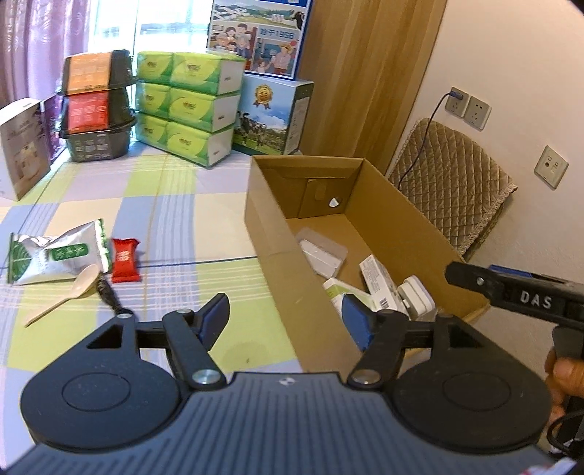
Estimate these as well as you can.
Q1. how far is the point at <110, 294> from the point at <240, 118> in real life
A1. 48.7 cm

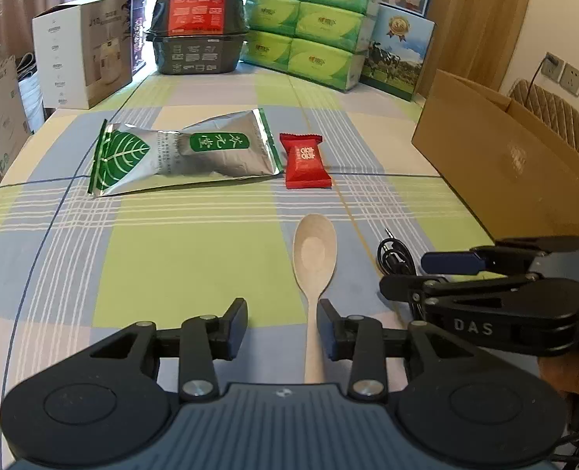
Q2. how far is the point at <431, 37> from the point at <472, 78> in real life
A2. 41.3 cm

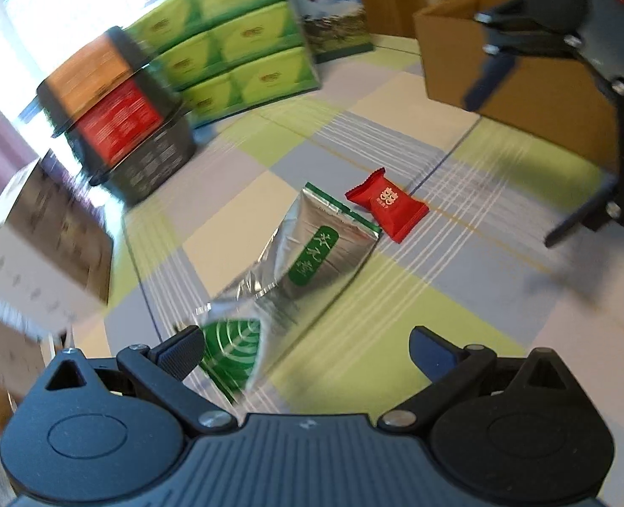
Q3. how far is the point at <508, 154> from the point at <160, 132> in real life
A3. 45.6 cm

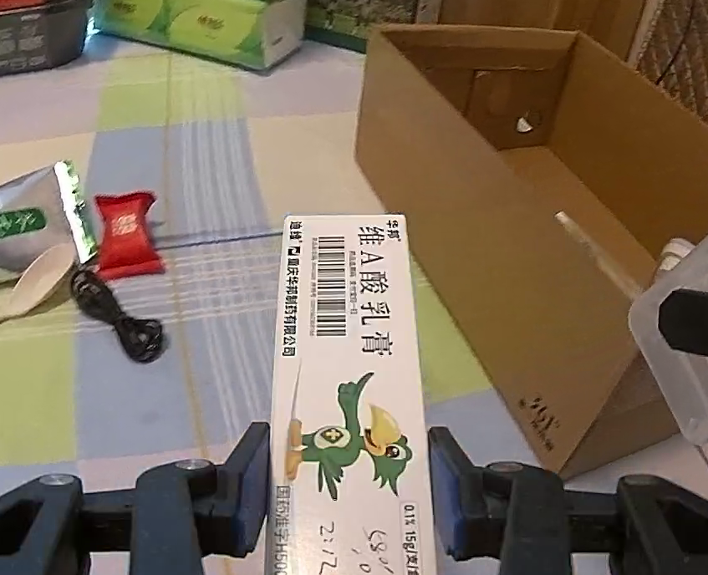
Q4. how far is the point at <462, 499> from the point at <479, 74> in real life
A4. 47.2 cm

